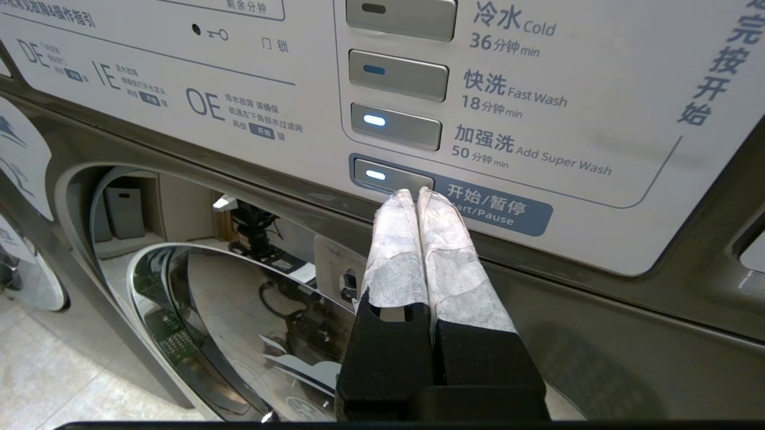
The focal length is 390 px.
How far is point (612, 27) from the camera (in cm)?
9.8
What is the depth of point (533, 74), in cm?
11.2
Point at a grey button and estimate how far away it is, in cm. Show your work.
Position in the image: (399, 127)
Edges: (351, 115), (440, 137)
Size in the image = sqrt((440 - 351)^2 + (137 - 115)^2) = 92 px
True size: about 3.5 cm
Depth = focal length * true size / size in the image = 390 * 3.5 / 92 = 14.8 cm
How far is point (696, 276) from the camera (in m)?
0.131
